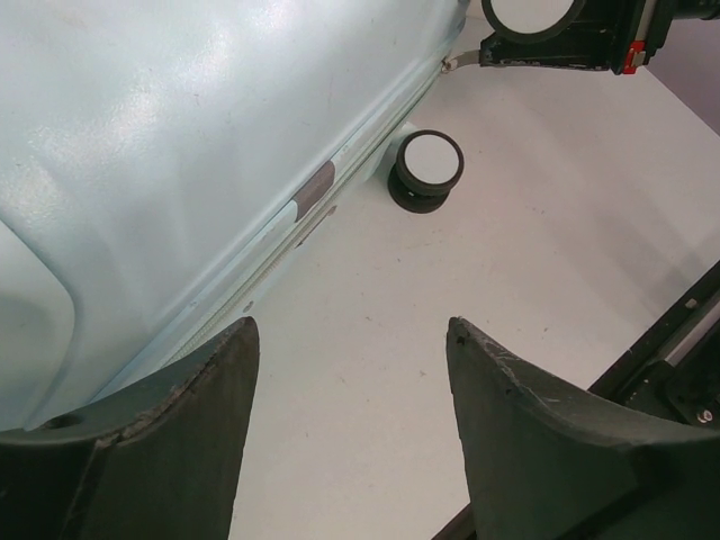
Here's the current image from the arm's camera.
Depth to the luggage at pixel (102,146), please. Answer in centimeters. approx. 12.1 centimeters
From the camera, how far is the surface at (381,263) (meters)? approx. 0.394 meters
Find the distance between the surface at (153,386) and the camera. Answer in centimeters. approx. 9.3 centimeters
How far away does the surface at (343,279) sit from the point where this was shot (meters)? approx. 0.380 meters
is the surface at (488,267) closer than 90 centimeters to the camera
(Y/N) Y
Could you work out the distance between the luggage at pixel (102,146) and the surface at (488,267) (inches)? approx. 13.6 inches
